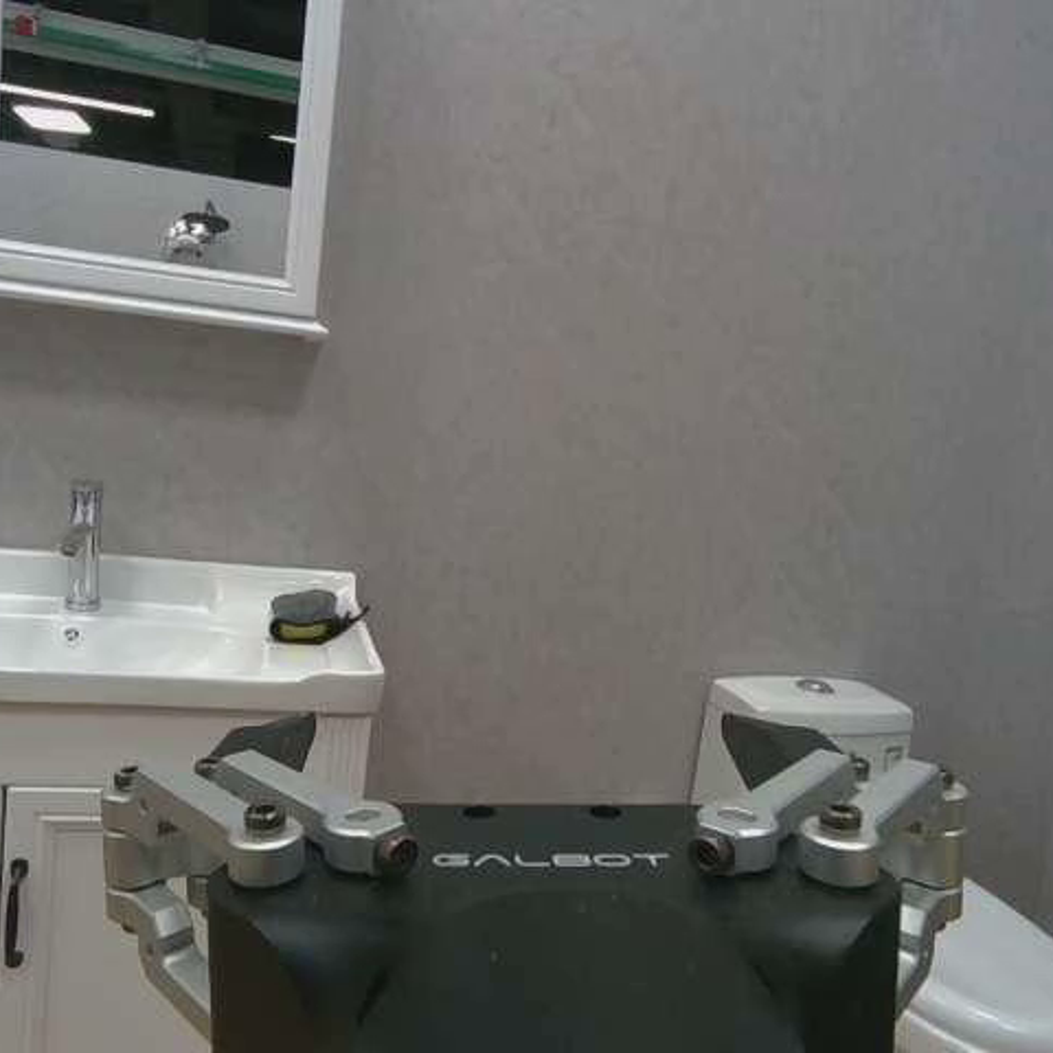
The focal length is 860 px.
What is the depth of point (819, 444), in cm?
156.9
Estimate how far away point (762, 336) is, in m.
1.515
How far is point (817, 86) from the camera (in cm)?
146.8
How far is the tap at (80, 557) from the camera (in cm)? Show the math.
Actual size: about 19.3 cm
Edge pixels: (79, 611), (82, 481)
Apparent size = sqrt((82 - 79)^2 + (611 - 481)^2) = 130 px
Depth = focal length * actual size / apparent size = 860 * 19.3 / 130 = 127.7 cm
